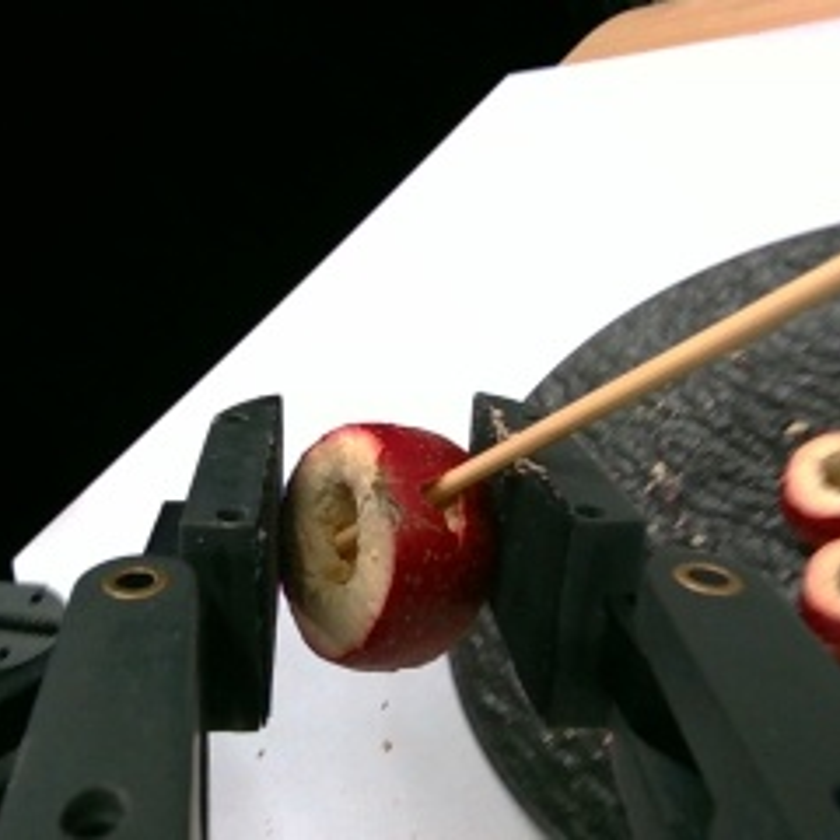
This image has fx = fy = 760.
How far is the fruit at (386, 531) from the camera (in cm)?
9.3
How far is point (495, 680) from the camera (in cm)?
20.8
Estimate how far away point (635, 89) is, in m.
0.44
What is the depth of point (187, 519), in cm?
7.4
